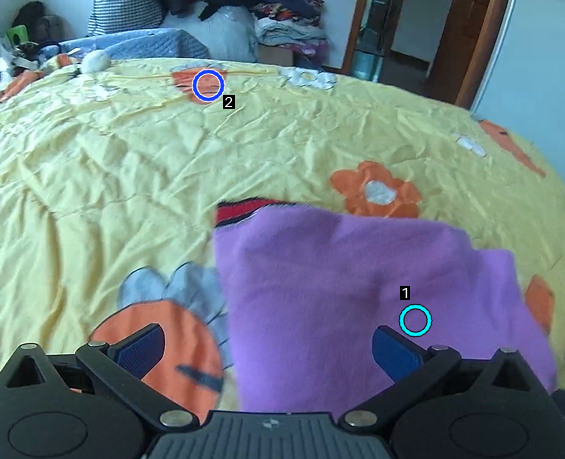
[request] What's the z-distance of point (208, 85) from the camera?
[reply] Roughly 42.9 centimeters from the viewpoint.
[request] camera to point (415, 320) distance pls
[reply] I'd say 18.3 centimeters.
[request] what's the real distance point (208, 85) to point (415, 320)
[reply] 41.6 centimeters
